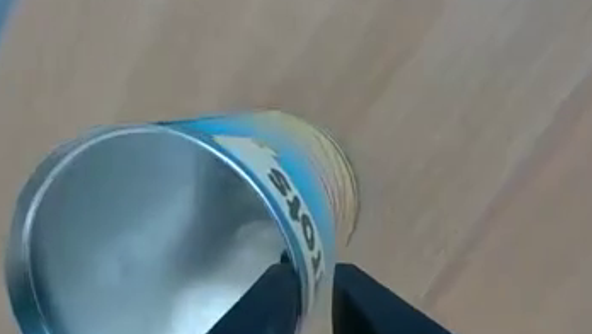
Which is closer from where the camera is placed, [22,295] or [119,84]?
[22,295]

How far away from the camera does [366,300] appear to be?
87 millimetres

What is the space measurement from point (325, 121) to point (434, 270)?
0.212 feet

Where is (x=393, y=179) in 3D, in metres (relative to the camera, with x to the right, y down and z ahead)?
(0.034, 0.005, 0.195)

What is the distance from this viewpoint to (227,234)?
0.131 m

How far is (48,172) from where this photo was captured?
115mm

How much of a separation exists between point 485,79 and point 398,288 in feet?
0.255

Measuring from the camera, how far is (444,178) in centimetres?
19.1

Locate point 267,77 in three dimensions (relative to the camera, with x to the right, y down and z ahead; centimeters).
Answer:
(-1.0, -3.2, 19.9)

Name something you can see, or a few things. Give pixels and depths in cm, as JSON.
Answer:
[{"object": "yellow can", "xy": [169, 263], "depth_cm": 12.8}]

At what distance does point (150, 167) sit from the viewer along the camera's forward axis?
124 mm

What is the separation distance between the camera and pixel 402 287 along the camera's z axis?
200 mm

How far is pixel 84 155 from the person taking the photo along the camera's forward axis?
0.118 meters

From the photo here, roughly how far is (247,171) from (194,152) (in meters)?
0.023

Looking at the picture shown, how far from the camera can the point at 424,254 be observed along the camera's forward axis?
0.196 m

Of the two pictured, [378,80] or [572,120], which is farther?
[572,120]

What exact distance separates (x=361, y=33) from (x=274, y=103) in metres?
0.038

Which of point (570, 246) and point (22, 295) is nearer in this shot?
point (22, 295)
